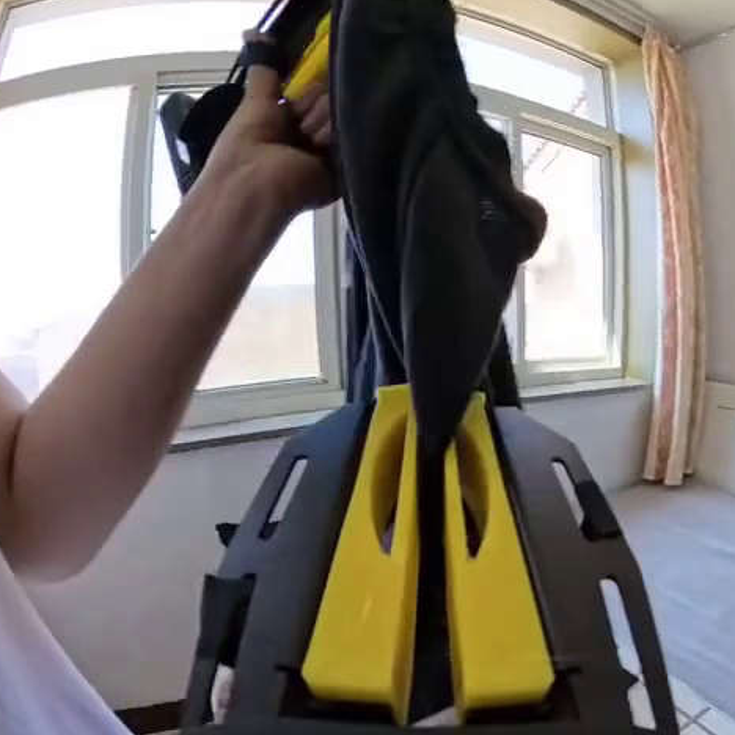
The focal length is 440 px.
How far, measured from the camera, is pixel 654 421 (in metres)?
1.829

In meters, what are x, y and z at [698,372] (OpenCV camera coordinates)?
(1.609, -0.034, 1.787)

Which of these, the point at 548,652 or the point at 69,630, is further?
the point at 69,630

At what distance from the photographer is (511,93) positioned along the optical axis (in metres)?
1.917

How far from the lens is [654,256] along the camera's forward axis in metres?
1.948

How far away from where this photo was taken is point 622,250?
2.121 m

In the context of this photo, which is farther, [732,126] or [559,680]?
[732,126]

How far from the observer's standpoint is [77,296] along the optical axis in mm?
1445

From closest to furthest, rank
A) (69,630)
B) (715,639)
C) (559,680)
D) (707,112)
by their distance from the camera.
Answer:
(559,680) < (715,639) < (69,630) < (707,112)

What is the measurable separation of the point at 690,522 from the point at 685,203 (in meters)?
1.528

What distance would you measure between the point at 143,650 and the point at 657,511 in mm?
2113

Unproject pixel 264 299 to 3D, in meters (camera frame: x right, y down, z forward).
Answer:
(-0.373, -0.250, 1.601)

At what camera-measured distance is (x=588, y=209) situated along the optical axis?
6.971 ft

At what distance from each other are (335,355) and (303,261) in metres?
0.370

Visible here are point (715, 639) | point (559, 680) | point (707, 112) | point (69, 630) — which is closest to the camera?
point (559, 680)

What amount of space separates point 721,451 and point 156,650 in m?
2.649

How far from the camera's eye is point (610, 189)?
210.8 centimetres

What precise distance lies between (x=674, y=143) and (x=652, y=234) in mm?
495

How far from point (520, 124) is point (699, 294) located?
47.37 inches

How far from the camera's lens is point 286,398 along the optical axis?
1.549 metres

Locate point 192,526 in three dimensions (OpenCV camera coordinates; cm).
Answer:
(-57.6, 48.3, 131.3)

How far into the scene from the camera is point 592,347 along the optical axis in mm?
2181
